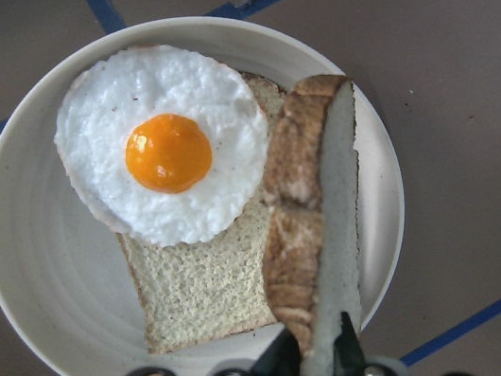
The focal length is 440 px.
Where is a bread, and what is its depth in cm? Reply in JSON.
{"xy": [307, 199], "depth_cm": 12.2}
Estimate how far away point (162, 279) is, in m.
0.217
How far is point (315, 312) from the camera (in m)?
0.124
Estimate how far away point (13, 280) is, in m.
0.200
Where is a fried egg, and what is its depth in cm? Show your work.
Pixel: (166, 152)
Edge pixels: (136, 237), (183, 49)
Size in pixels = √((183 - 136)² + (237 - 49)²) = 194 px
True size ≈ 8.8 cm
Distance = focal length × true size / size in pixels = 440 × 8.8 / 194 = 20.0 cm
